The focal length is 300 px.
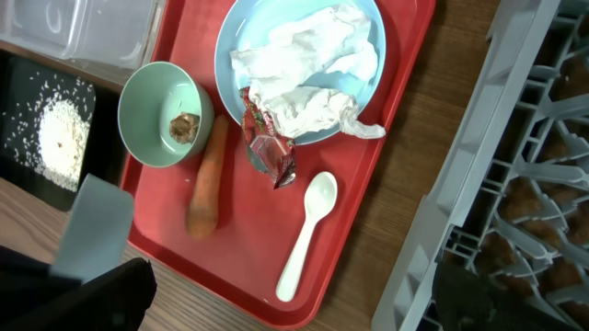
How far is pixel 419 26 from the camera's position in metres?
0.273

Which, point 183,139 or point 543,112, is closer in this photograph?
point 543,112

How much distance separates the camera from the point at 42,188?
465 millimetres

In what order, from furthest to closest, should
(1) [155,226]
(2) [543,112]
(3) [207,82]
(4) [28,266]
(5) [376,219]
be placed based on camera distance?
1. (1) [155,226]
2. (3) [207,82]
3. (5) [376,219]
4. (2) [543,112]
5. (4) [28,266]

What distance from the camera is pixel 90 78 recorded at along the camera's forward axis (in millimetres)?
428

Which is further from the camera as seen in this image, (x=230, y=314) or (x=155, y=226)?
(x=155, y=226)

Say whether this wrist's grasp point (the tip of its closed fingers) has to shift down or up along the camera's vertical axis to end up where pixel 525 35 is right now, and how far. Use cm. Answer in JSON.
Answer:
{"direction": "up", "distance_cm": 11.6}

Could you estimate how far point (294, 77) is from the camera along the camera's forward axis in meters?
0.288

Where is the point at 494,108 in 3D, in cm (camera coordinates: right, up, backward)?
(13.2, 3.6, -19.2)

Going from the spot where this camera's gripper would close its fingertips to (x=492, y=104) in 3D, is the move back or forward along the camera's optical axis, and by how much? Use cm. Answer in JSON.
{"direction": "forward", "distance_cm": 10.9}

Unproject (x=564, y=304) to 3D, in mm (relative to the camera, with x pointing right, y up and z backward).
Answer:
(238, -122, -259)

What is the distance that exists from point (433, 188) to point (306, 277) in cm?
16.7

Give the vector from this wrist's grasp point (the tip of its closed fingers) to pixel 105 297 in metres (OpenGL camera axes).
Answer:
(-0.045, 0.003, 0.023)

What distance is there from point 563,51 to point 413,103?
0.118m

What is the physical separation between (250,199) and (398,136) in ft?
0.586

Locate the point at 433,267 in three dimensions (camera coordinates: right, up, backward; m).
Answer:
(0.097, -0.070, -0.204)

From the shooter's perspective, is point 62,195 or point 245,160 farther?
point 62,195

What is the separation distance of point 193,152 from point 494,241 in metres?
0.314

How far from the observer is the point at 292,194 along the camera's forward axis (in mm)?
337

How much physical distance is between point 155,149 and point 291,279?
0.229 meters

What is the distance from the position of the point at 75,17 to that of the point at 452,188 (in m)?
0.382

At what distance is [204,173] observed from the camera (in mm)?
340

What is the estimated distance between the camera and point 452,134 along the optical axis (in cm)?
28.5

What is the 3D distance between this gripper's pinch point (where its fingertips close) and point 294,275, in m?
0.254

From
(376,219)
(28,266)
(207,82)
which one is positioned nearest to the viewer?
(28,266)

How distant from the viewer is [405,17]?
0.288 metres

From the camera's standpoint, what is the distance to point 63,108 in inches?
17.65
